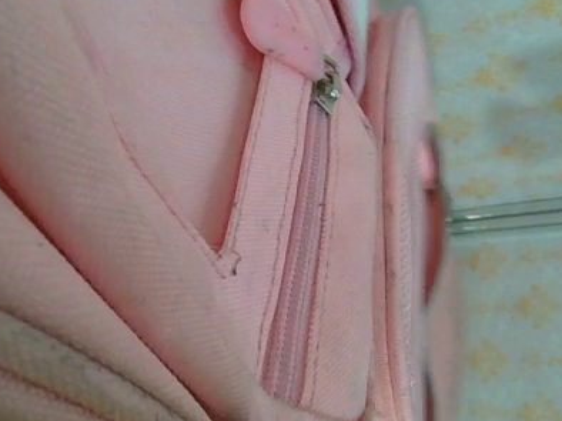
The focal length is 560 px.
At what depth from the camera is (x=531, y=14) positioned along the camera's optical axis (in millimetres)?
533

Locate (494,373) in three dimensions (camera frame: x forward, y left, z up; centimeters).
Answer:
(74.8, -27.8, -21.4)

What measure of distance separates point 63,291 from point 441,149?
0.70m

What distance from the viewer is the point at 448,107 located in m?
0.65

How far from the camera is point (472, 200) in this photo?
82.4 centimetres

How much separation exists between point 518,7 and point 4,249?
1.818ft

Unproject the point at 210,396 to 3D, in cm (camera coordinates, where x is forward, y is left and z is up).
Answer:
(8.8, 1.1, -3.0)

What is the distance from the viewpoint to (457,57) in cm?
58.6

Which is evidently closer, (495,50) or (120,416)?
(120,416)

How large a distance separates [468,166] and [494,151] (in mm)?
42

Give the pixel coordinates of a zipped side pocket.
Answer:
[307, 247]

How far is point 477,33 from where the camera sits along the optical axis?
55.6cm

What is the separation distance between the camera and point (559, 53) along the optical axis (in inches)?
22.39

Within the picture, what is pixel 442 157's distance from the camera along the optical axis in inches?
29.04

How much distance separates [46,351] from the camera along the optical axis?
58 millimetres

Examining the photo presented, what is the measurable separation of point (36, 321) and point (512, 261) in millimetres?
825
